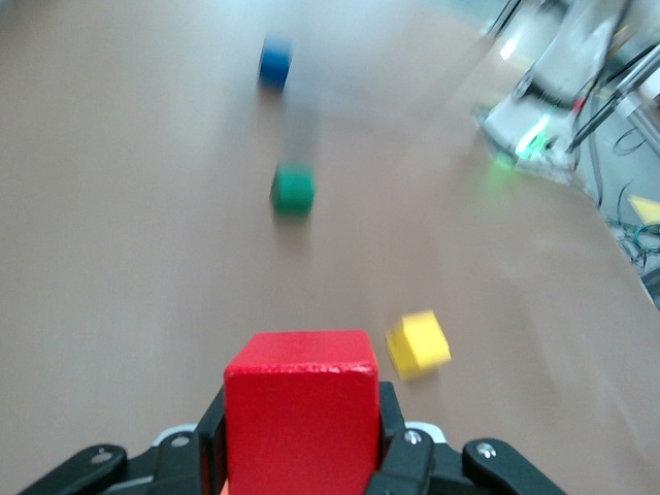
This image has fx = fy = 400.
### Tell me if the red block at pixel 301,389 is up or down from the blue block at pixel 275,54 in this photo.
A. down B. up
A

### For grasp planning: is the width of the blue block at pixel 275,54 more than 2 cm?
A. Yes B. No
A

### where is the blue block at pixel 275,54 relative to the green cube at pixel 292,191 in camera left/right, up/down, forward/back terms?
A. left: 4 cm, up: 26 cm, forward: 15 cm B. left: 4 cm, down: 26 cm, forward: 15 cm C. right: 4 cm, down: 26 cm, forward: 15 cm D. right: 4 cm, up: 26 cm, forward: 15 cm
A

### Look at the green cube at pixel 292,191. Is the red block at pixel 301,389 closer to the camera than that, or farther?
A. closer B. farther
A

